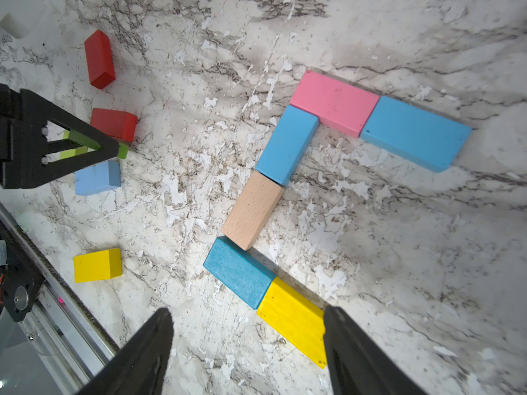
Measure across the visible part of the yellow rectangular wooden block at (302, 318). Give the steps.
True size ≈ 3.3 cm
Edge pixels: (286, 338), (314, 305)
Size in the image = √((314 − 286)² + (338 − 305)²) = 43 px
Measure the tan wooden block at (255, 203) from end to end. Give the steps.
True size ≈ 5.9 cm
Edge pixels: (233, 241), (270, 179)
Size in the image = √((270 − 233)² + (241 − 179)²) = 72 px
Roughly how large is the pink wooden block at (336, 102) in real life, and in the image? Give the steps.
True size ≈ 5.9 cm
Edge pixels: (298, 85), (368, 117)
Size in the image = √((368 − 298)² + (117 − 85)²) = 77 px
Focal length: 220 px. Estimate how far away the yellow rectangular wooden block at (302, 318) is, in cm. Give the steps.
Depth = focal length × true size ÷ size in the image = 220 × 3.3 ÷ 43 = 16.9 cm
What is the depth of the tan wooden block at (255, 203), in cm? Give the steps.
Depth = focal length × true size ÷ size in the image = 220 × 5.9 ÷ 72 = 18.0 cm
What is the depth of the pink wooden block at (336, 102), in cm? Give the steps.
Depth = focal length × true size ÷ size in the image = 220 × 5.9 ÷ 77 = 16.9 cm
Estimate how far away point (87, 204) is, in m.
0.286
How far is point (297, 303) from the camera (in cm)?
17.0
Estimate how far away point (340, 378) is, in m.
0.081
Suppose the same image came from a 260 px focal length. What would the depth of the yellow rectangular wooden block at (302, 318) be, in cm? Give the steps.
Depth = focal length × true size ÷ size in the image = 260 × 3.3 ÷ 43 = 20.0 cm
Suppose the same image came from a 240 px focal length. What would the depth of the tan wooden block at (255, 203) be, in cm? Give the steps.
Depth = focal length × true size ÷ size in the image = 240 × 5.9 ÷ 72 = 19.7 cm
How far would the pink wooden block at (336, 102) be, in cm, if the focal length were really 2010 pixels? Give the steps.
Depth = focal length × true size ÷ size in the image = 2010 × 5.9 ÷ 77 = 154.0 cm
